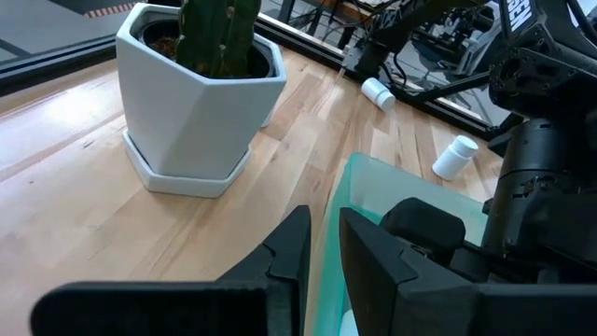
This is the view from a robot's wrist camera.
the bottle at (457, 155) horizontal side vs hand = Right
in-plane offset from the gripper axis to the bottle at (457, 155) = Right 23.7 centimetres and down 8.4 centimetres
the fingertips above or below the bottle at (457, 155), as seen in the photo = Below
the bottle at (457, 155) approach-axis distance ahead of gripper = 36.0 centimetres
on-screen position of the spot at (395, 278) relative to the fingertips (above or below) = Below
